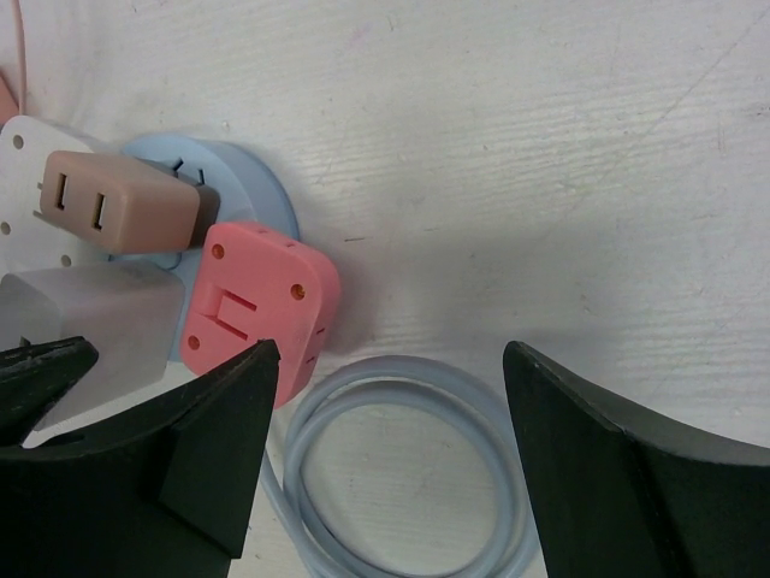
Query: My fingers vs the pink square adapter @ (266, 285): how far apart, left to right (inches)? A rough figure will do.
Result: Left 2 inches
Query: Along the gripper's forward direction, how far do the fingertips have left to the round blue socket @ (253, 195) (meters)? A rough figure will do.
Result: 0.07 meters
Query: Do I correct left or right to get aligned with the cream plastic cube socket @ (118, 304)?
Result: Left
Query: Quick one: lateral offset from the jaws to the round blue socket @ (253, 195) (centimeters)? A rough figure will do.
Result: Left 6 centimeters
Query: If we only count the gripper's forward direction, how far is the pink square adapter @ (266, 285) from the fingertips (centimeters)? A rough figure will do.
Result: 3 centimeters
